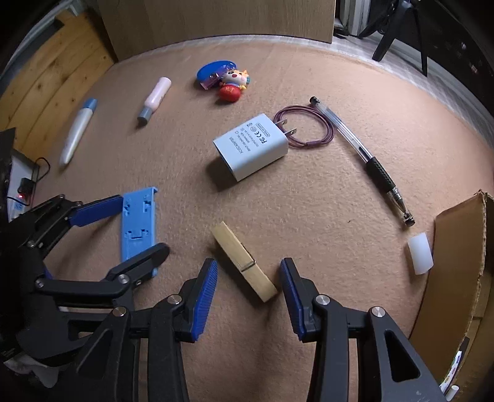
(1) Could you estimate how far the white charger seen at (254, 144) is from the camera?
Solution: About 128 mm from the camera.
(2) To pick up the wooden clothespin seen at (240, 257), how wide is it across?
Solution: That'd be about 13 mm.
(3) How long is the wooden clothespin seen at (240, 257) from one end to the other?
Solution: Roughly 61 mm.
